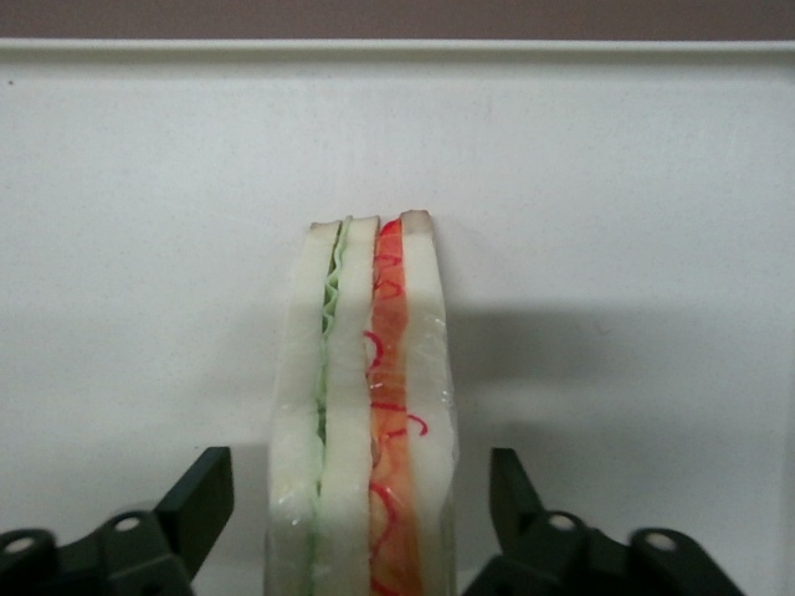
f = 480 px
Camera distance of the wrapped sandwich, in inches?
4.9

